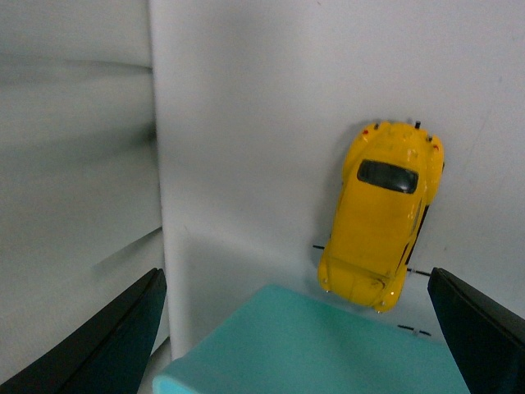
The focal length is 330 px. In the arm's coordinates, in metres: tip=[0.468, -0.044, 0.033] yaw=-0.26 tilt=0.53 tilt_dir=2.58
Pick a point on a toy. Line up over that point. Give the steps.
Toy: at (381, 212)
Spot straight below the gripper: (351, 200)
Error right in the image ≈ 0.014 m
Error up in the image ≈ -0.002 m
Image right, in the arm's axes = (cos(yaw), sin(yaw)) = (cos(-0.26), sin(-0.26)) = (0.966, -0.257)
Image up, in the arm's axes = (-sin(yaw), cos(yaw)) = (0.257, 0.966)
Move = error right · image right + error up · image up = 0.014 · (0.966, -0.257) + (-0.002) · (0.257, 0.966) = (0.013, -0.006) m
New position = tip + move = (0.468, -0.044) + (0.013, -0.006) = (0.481, -0.050) m
Length of the move = √(0.013² + (-0.006)²) = 0.014 m
Lined up already (within 0.02 m)? 0.014 < 0.02, so yes
